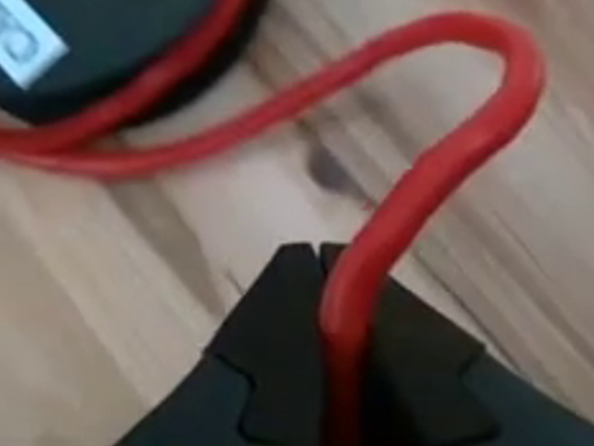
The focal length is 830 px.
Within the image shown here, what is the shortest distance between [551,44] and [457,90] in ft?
0.06

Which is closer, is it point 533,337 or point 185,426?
point 185,426

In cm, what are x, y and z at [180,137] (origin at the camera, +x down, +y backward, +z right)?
(-1.6, -15.1, -2.2)

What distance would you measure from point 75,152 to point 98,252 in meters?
0.02

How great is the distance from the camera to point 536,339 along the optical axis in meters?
0.14

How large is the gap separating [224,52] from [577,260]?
0.07 metres

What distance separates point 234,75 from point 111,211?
0.03m

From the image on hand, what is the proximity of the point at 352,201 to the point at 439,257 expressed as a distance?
1.8 cm

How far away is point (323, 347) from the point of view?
0.08 meters

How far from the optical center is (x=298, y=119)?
15.0cm

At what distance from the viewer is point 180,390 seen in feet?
0.22

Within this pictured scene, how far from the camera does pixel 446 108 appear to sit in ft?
0.49

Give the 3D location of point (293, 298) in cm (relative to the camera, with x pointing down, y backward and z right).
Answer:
(0.7, -8.7, -0.1)

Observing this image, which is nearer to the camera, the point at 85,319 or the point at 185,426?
the point at 185,426

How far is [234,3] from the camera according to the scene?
12.4cm

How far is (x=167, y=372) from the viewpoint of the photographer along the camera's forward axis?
14.8 centimetres

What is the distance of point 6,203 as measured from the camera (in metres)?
0.15

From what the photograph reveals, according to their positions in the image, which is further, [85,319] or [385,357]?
[85,319]

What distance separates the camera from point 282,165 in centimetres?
14.9

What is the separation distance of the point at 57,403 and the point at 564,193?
0.313 feet

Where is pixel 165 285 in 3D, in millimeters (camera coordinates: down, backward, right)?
(11, -149, -24)
